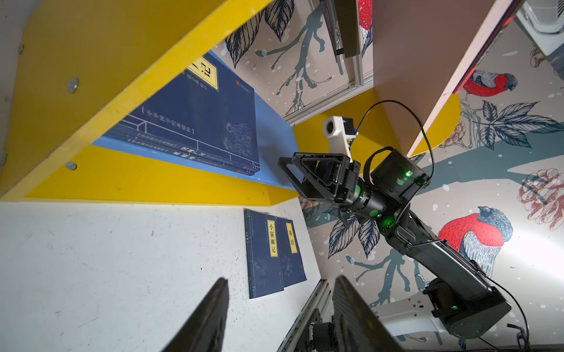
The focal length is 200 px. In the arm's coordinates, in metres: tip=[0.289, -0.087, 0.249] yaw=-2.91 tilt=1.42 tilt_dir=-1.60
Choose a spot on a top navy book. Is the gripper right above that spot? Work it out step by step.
Top navy book: pixel (200, 109)
Spot straight below the gripper: (45, 340)
Gap right in the image ≈ -0.044 m, ignoring height (the point only appears right of the landing spot because of the viewpoint)
Gap up in the image ≈ 0.162 m
Image right, in the arm's axes = (cos(yaw), sin(yaw)) = (cos(-2.91), sin(-2.91)) = (-0.973, -0.230)
Image up, in the arm's axes = (-sin(yaw), cos(yaw)) = (0.230, -0.973)
Move = gap right * image right + gap up * image up = -0.044 * (-0.973, -0.230) + 0.162 * (0.230, -0.973) = (0.080, -0.148) m
Target = tip + move = (0.289, -0.087) + (0.080, -0.148) = (0.369, -0.235) m
Length of the move = sqrt(0.080^2 + (-0.148)^2) = 0.168 m
Lined up (within 0.02 m)? 0.168 >= 0.02, so no
